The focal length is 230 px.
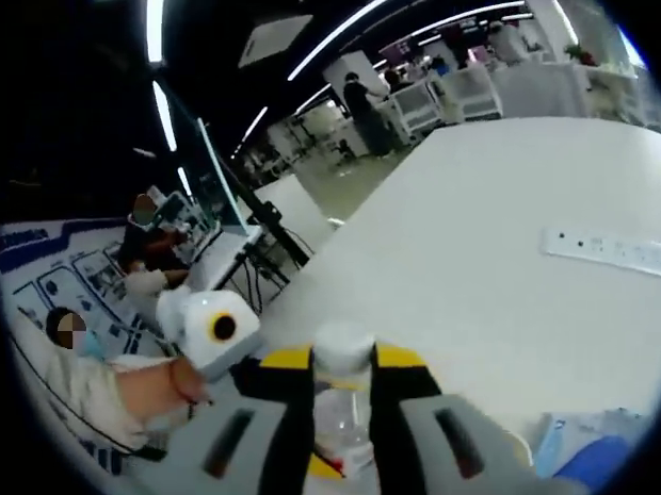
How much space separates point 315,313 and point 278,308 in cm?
11.4

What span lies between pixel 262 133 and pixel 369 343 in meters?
5.799

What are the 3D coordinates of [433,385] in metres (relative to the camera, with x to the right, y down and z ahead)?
(0.039, 0.054, 0.067)

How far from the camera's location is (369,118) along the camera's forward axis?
293.2 cm

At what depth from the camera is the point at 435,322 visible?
237 millimetres

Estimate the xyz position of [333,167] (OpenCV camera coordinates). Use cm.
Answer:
(4.7, -172.1, 460.1)

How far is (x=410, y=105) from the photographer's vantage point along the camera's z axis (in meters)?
2.046

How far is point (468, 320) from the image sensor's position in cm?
21.0

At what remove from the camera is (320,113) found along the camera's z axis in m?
4.690

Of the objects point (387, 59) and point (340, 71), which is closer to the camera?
point (387, 59)

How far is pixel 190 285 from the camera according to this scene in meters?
0.471

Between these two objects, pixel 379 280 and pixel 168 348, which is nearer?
pixel 379 280

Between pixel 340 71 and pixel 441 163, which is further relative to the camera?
pixel 340 71

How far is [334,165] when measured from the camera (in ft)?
15.315

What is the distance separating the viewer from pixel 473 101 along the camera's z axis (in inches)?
58.12

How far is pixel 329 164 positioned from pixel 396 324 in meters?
4.902

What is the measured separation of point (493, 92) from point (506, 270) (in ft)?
6.992

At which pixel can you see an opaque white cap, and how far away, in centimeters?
[344, 345], 10.3 centimeters
